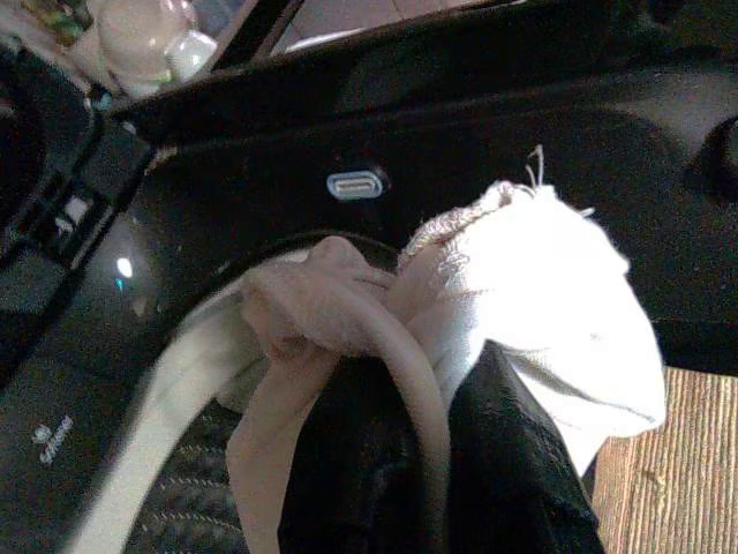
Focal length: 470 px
Input: How far is the crumpled white cloth garment at x=542, y=312 from me, looking through this camera in cm?
Output: 8.7 centimeters
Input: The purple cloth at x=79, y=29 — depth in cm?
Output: I can't answer that: there isn't a purple cloth in the photo.
Input: I'd like the distance from the camera to the spot at pixel x=134, y=444. In cm, please.
Output: 40.4 centimeters
Input: How far is the spot at pixel x=481, y=495 from where the picture was taken in cm?
Output: 5.7 centimeters
